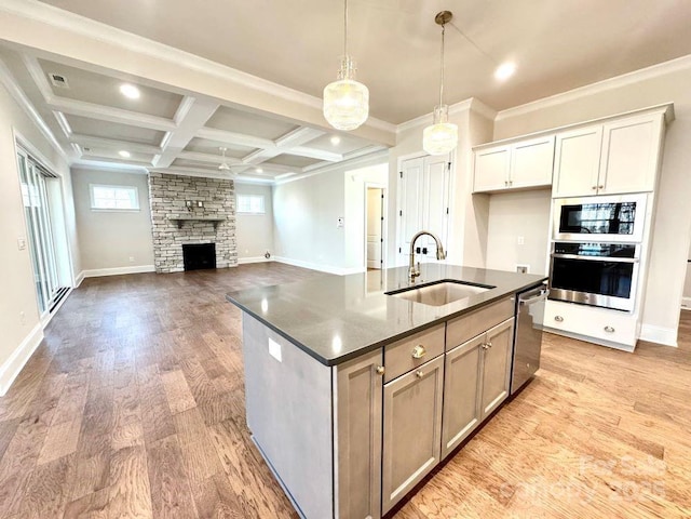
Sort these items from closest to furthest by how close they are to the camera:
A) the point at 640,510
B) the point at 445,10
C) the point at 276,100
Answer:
the point at 640,510, the point at 445,10, the point at 276,100

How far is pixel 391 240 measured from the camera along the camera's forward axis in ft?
16.3

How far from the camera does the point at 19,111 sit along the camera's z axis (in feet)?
11.0

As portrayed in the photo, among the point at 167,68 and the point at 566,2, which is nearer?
the point at 566,2

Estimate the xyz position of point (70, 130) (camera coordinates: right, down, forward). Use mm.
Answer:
(-4514, -2120, 4754)

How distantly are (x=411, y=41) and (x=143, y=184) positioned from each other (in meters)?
8.08

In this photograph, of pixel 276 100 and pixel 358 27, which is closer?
pixel 358 27

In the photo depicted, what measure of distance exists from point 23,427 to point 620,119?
5435 mm

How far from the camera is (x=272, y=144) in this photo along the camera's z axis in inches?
212

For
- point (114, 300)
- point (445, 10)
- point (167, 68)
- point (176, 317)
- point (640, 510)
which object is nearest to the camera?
point (640, 510)

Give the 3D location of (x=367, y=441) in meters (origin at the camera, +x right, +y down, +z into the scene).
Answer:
(0.08, 0.69, 1.10)

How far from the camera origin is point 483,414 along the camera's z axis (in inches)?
70.3

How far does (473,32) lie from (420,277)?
6.93ft

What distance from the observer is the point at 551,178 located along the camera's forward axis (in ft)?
10.7

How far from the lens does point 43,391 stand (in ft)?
7.53

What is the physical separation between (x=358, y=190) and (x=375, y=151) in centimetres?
137

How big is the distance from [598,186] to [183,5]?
4.01 m

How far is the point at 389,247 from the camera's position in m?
5.04

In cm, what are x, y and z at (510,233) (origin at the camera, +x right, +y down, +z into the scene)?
(234, -38, 411)

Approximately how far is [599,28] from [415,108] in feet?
6.44

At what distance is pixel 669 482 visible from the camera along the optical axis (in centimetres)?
146

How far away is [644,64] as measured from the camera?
115 inches

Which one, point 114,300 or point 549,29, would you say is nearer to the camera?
point 549,29
